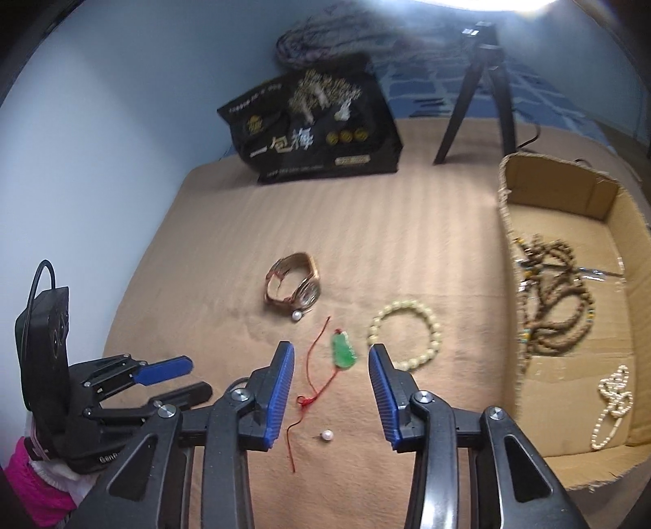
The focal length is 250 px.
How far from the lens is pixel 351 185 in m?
0.309

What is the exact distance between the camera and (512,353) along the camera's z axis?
0.431 ft

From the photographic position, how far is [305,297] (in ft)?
0.772

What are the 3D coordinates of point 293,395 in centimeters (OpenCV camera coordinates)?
(-3.0, 9.7, 20.0)

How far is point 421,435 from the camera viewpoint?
0.064 m

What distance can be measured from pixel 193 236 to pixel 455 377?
17.01 inches

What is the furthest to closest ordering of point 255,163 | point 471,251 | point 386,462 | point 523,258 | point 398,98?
1. point 398,98
2. point 255,163
3. point 471,251
4. point 523,258
5. point 386,462

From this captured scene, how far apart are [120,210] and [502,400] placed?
685 millimetres

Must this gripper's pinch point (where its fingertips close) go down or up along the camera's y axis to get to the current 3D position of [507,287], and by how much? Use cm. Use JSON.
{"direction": "up", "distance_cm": 3.2}

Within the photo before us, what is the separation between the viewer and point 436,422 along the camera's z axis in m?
0.063

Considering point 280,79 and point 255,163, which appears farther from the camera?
point 255,163

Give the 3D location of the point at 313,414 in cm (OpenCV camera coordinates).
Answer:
(-1.1, 10.8, 18.5)

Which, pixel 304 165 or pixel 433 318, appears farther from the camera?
pixel 304 165

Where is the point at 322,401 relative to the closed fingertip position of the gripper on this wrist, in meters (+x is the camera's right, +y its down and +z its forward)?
(-0.005, 0.061, 0.059)

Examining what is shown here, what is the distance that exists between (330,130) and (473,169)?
18.9 centimetres

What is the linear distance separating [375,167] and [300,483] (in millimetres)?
355

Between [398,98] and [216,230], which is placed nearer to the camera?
[216,230]

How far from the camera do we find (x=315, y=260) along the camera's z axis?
26.6cm

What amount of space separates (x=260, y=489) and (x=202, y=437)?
167mm

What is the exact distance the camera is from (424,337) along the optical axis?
0.612 ft

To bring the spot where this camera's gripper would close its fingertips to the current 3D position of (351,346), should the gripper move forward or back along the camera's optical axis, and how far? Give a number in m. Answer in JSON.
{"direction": "forward", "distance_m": 0.075}

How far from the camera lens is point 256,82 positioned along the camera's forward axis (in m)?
0.667

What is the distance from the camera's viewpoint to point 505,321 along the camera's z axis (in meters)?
0.163

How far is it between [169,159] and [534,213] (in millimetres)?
721

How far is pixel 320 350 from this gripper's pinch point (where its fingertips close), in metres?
0.087

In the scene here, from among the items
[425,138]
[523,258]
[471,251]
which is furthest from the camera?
[425,138]

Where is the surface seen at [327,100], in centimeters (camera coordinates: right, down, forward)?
(0.0, -22.3, 24.8)
